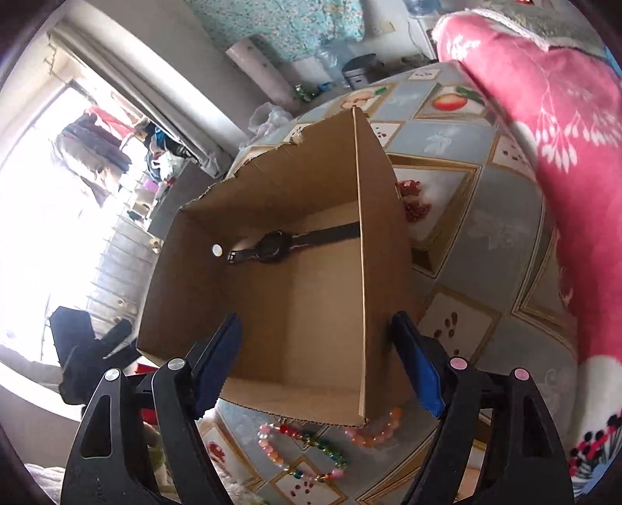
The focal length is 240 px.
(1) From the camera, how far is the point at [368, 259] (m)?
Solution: 0.099 meters
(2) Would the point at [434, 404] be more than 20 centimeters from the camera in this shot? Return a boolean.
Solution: false
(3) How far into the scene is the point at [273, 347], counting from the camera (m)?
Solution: 0.222 meters
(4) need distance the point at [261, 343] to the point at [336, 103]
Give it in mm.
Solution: 400 millimeters
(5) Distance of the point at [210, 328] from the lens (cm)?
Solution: 29.3 centimeters
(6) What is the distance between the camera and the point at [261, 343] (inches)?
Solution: 9.1 inches
